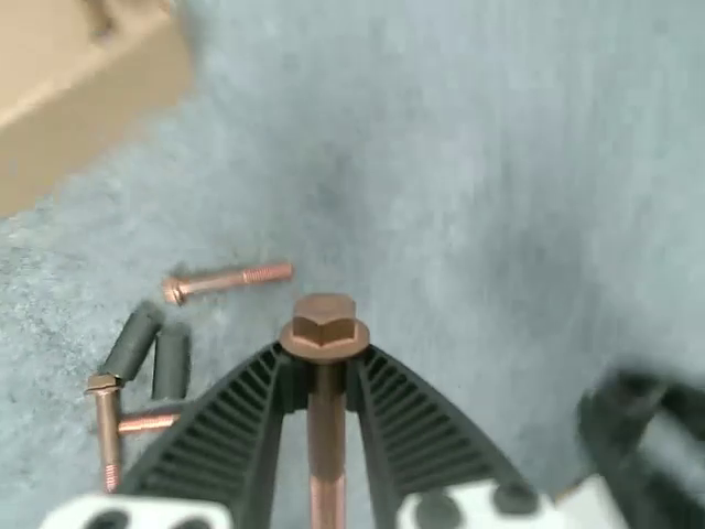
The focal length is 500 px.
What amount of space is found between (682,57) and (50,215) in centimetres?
44.9

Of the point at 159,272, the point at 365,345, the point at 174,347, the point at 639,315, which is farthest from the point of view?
the point at 639,315

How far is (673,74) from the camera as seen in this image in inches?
14.36

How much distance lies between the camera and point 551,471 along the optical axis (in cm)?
30.1

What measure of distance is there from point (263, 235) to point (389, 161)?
96 millimetres

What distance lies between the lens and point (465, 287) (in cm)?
31.8

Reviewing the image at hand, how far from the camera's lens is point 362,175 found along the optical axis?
1.062 ft

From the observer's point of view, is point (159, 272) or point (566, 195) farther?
point (566, 195)

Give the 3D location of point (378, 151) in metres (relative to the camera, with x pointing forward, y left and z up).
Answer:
(0.328, -0.018, 0.075)

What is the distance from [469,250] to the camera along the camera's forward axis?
32.3 cm

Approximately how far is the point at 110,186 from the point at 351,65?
6.86 inches

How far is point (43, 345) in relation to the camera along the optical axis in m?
0.281

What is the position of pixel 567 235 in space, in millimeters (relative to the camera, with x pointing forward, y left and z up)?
(333, -145, 20)

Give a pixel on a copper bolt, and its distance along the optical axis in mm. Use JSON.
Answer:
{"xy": [323, 330], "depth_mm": 121}

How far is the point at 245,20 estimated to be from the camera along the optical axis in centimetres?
33.6

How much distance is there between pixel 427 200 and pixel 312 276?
0.091m

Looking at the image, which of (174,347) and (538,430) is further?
(538,430)

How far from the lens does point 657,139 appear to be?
0.354 m
